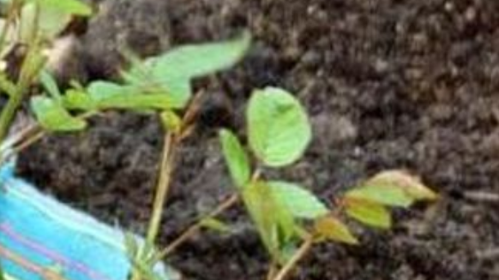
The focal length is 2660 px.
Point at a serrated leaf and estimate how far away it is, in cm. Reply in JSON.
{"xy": [126, 97], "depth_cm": 85.8}
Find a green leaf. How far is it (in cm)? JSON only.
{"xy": [188, 66], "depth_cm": 86.3}
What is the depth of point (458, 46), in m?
1.275
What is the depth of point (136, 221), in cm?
122.6
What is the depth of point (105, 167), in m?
1.252
